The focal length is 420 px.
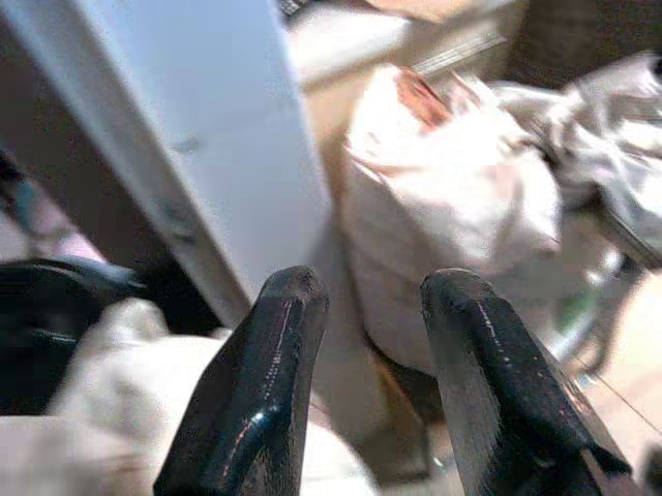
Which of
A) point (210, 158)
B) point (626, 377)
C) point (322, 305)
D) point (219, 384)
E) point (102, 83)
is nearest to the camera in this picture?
point (219, 384)

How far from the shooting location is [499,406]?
0.200 feet

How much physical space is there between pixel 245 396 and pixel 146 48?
34.0 cm

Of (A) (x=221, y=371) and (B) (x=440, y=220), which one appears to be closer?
(A) (x=221, y=371)

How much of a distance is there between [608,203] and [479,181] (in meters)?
0.123

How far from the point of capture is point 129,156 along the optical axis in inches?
15.01

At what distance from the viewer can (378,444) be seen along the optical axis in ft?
2.858

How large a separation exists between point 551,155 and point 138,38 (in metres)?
0.376

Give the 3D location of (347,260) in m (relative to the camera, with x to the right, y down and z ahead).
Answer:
(0.016, 0.016, 0.571)

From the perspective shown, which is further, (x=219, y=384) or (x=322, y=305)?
(x=322, y=305)

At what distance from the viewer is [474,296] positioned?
7.8 cm

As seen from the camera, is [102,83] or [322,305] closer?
[322,305]

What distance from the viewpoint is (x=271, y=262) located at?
0.503 metres

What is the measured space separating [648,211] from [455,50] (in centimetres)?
43.3

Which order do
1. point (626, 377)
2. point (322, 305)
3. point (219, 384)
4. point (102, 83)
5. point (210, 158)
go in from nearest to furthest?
point (219, 384), point (322, 305), point (102, 83), point (210, 158), point (626, 377)

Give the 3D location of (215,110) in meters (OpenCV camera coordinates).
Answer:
(-0.106, -0.123, 0.372)

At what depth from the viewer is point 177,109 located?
355mm

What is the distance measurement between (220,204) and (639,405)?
0.931 metres

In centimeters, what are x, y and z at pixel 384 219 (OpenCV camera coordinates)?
(5.6, -3.4, 48.9)

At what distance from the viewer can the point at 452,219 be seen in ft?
1.284

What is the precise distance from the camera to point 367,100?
1.695ft

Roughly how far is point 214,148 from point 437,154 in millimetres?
219

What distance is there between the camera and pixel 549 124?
45.0 centimetres
